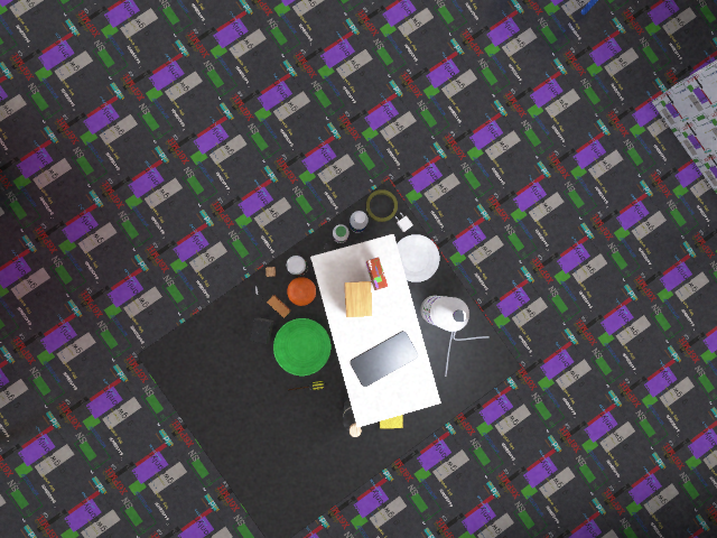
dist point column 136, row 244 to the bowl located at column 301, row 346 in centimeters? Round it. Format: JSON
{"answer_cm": 130}
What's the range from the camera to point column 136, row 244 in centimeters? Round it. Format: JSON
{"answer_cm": 236}
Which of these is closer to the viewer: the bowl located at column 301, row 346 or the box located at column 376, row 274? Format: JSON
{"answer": "box"}
